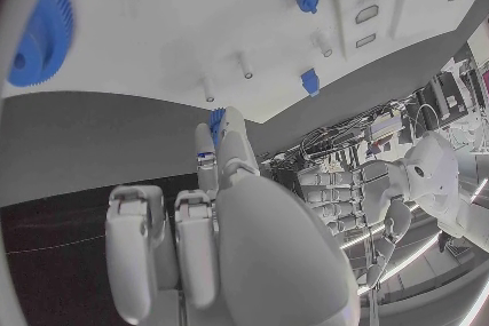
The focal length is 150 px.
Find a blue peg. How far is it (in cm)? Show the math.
Pixel: (310, 81)
Edges: (306, 72), (316, 94)
Size in pixels = sqrt((316 - 306)^2 + (94 - 72)^2) = 24 px
Actual size: about 2.5 cm
Depth = focal length * actual size / size in pixels = 150 * 2.5 / 24 = 15.6 cm
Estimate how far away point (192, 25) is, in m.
0.075
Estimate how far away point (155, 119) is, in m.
0.146
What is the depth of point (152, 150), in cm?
20.8
